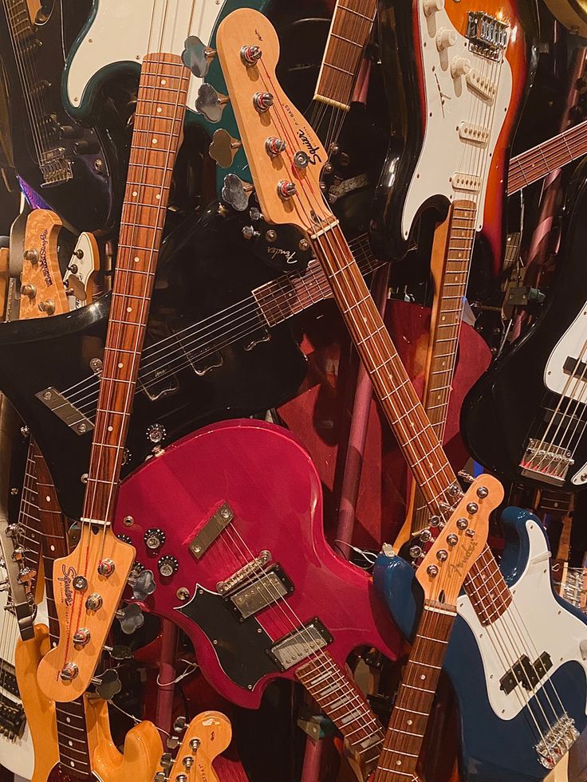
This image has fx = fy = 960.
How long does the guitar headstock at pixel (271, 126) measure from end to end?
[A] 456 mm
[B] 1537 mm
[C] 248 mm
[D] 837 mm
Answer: [C]
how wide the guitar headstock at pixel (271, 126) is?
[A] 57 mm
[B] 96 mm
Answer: [B]
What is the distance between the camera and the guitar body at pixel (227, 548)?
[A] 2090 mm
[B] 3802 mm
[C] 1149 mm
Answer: [C]
